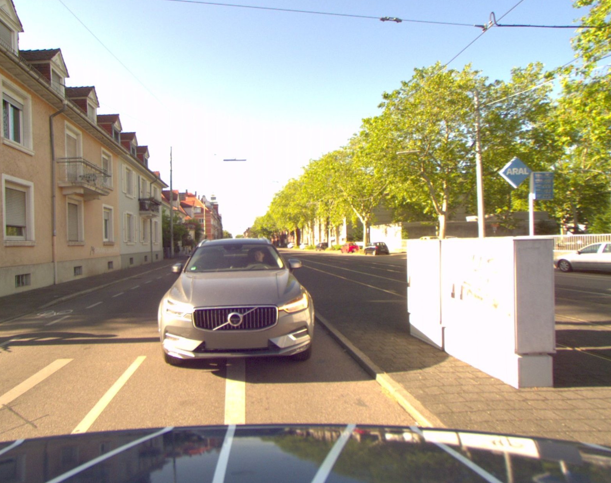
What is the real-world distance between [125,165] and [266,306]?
21689 mm

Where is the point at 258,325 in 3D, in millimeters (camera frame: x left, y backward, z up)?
(565, -3880, -930)

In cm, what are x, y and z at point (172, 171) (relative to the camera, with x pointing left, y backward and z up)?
(1478, -3652, 762)

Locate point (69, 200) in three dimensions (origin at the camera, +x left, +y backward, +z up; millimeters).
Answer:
(10557, -13916, 1821)

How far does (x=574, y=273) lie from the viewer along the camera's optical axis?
1935cm

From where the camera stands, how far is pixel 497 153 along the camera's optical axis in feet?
94.5

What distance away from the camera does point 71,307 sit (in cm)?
896

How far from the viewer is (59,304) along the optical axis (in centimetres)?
906

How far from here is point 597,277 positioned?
704 inches

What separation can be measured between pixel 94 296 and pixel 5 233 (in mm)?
3434

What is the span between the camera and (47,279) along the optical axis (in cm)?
1162

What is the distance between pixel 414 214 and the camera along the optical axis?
2918 inches

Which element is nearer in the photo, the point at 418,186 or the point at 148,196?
the point at 148,196

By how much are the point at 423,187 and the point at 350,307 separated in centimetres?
3005

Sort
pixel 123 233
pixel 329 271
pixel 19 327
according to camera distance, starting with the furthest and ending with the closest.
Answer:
pixel 123 233 → pixel 329 271 → pixel 19 327

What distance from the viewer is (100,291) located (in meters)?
12.0

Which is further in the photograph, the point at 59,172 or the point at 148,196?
the point at 148,196

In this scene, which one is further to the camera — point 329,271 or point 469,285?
point 329,271

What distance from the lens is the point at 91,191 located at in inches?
541

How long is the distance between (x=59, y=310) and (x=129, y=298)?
2.35 meters

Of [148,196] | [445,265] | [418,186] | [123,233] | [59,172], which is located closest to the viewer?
[445,265]

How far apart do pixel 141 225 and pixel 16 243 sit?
15.1 m

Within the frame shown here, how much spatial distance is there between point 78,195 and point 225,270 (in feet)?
33.4
